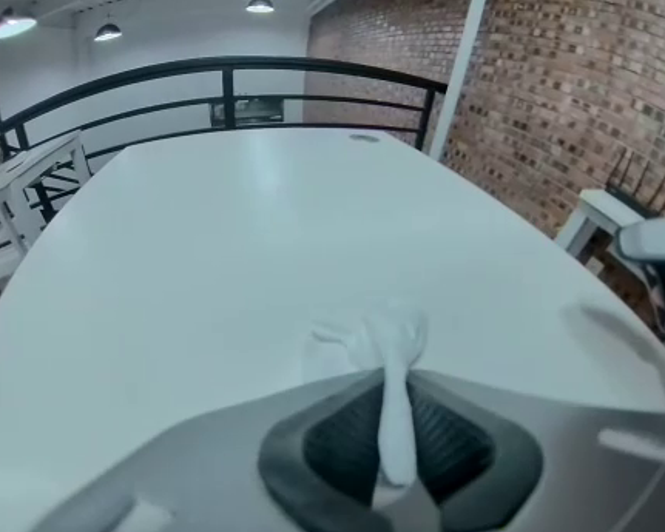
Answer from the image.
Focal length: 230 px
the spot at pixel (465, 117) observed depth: 131.7 centimeters.
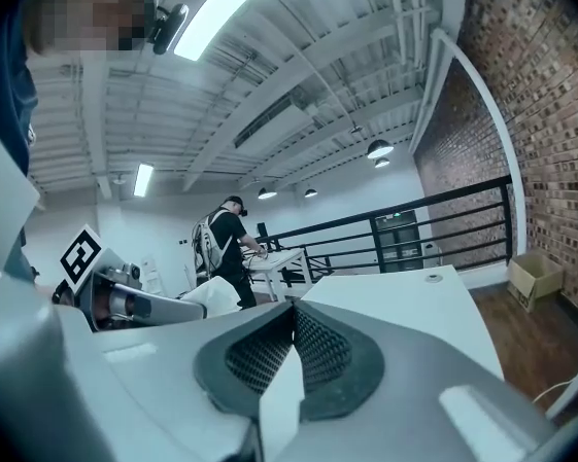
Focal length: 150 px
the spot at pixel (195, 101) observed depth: 150.5 centimeters.
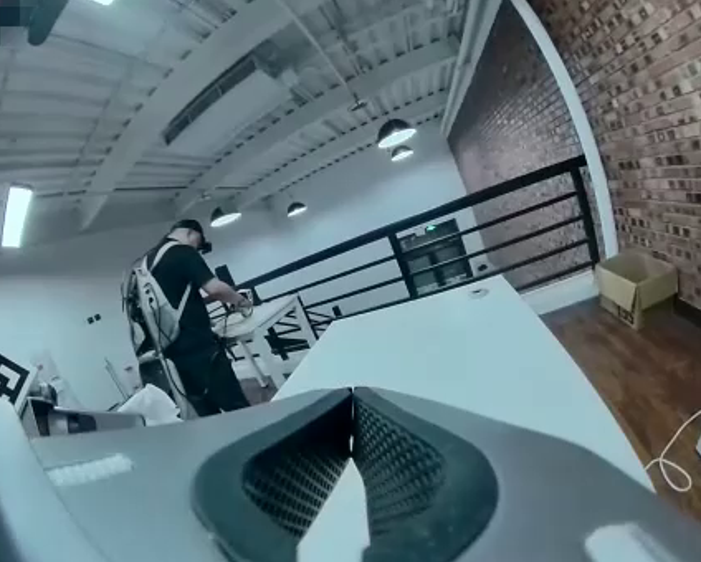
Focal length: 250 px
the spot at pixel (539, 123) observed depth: 159.1 centimeters.
